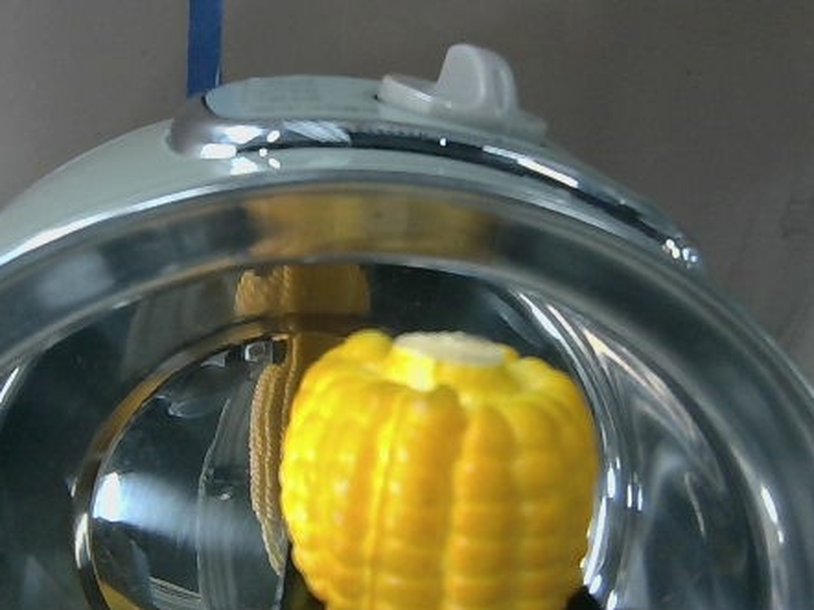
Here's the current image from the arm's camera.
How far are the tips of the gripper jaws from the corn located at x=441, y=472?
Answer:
about 0.048 metres
